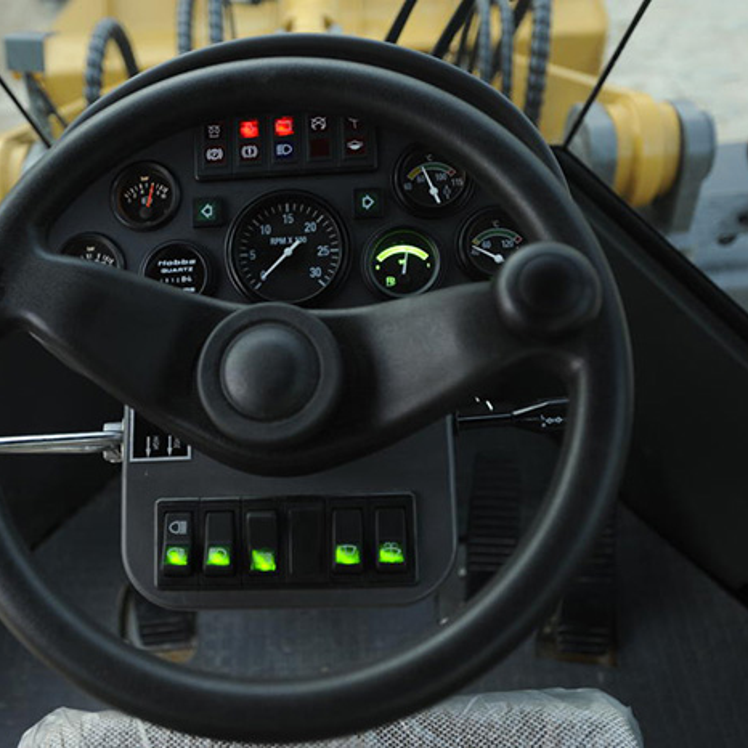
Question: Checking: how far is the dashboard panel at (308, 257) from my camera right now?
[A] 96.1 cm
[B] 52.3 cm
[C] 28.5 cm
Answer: A

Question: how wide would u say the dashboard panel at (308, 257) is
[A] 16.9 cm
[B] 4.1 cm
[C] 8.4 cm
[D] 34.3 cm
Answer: D

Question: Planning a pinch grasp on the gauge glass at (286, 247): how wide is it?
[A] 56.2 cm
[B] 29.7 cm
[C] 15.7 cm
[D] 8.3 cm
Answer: D

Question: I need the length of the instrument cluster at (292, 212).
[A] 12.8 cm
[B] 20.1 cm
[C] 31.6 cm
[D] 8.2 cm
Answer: C

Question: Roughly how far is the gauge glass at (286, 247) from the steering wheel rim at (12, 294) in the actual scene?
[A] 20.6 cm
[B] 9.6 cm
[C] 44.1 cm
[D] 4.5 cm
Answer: A

